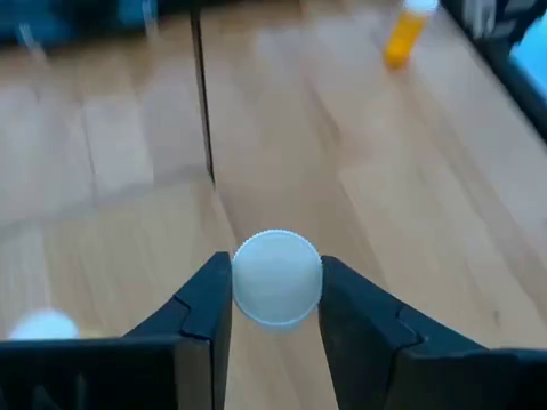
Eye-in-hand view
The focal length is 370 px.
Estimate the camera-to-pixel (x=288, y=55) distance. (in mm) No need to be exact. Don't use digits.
three hundred seventy millimetres

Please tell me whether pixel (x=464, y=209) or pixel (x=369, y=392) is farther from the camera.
pixel (x=464, y=209)

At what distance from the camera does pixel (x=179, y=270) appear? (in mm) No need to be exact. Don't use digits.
two hundred thirty-four millimetres

